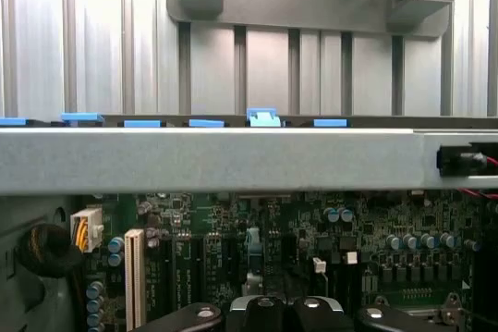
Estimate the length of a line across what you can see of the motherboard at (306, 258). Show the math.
Actual size ~ 27.3 cm
Opposite edges: (84, 268), (471, 252)
Apparent size = sqrt((471 - 84)**2 + (268 - 252)**2) = 387 px
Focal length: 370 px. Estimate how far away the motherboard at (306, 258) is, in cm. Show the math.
Depth = focal length * actual size / apparent size = 370 * 27.3 / 387 = 26.1 cm
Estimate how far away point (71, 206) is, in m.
0.234
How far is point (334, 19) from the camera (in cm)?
26.6
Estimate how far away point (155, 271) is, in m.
0.243
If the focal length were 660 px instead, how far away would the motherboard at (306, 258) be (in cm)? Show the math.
Depth = focal length * actual size / apparent size = 660 * 27.3 / 387 = 46.6 cm
